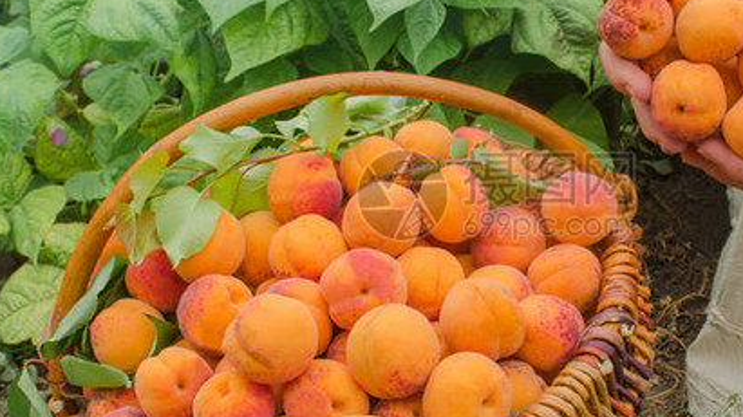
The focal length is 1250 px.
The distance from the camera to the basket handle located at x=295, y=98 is 28.0 inches.
